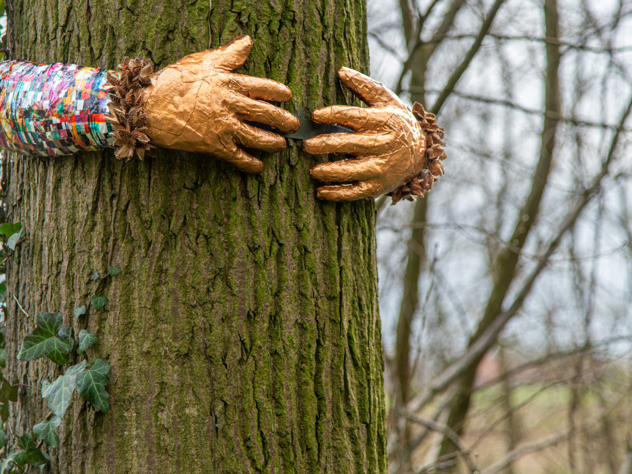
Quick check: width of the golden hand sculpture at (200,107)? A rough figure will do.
Measured across, the golden hand sculpture at (200,107) comes to 5 inches.

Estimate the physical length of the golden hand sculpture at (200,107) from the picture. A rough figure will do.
In the real world, the longest dimension of the golden hand sculpture at (200,107) is about 9 inches.

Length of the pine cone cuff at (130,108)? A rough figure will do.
In real life, the pine cone cuff at (130,108) is about 5 inches long.

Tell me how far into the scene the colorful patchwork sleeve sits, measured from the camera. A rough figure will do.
The colorful patchwork sleeve lies at roughly 39 inches from the camera.

